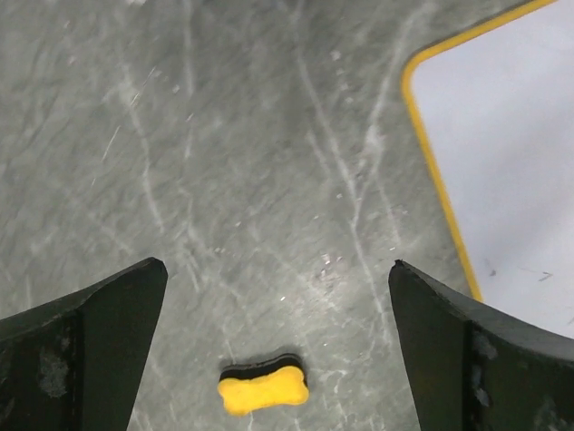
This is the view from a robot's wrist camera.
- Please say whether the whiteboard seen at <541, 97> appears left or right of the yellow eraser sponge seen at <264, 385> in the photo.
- right
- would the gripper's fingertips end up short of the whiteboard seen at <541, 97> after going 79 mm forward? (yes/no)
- yes
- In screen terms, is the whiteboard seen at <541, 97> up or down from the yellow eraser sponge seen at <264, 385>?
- up
